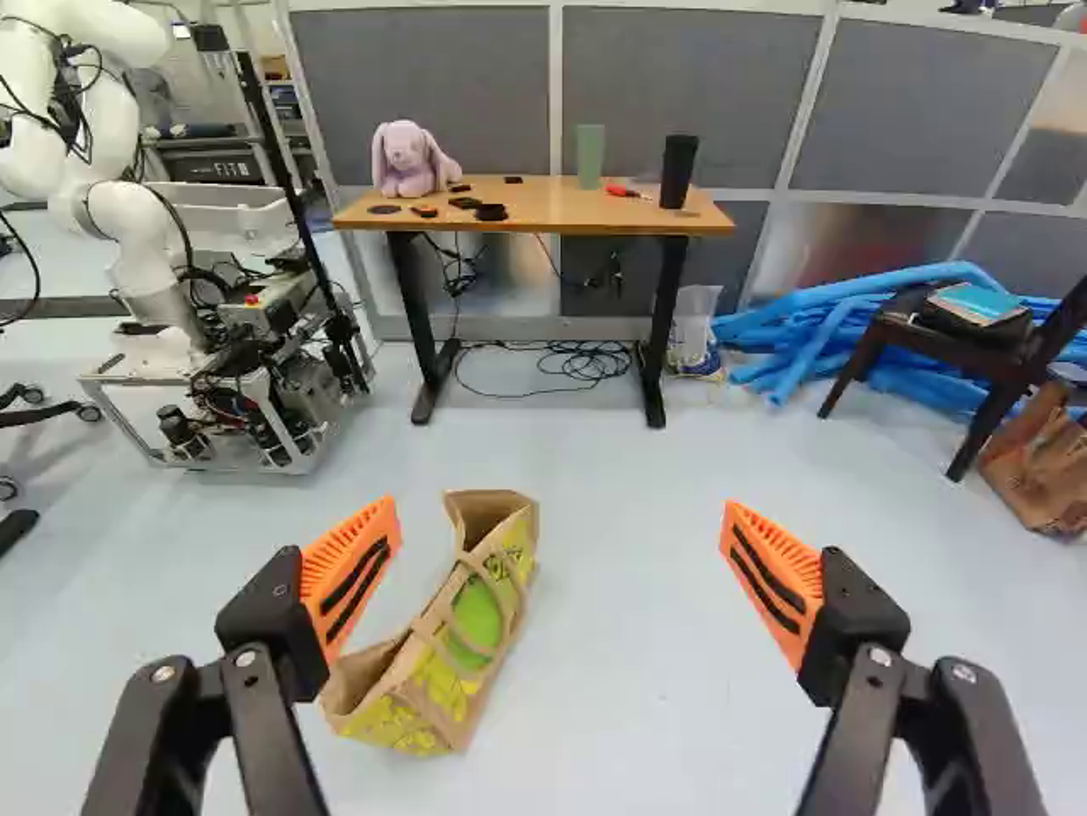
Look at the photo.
### If this photo were turned upside down, would the plush rabbit show up to the right or left of the green cup?
Right

### In a pixel editor, which arrow, left or right, would you hold to drag a marker placed on the plush rabbit over to the green cup?
Right

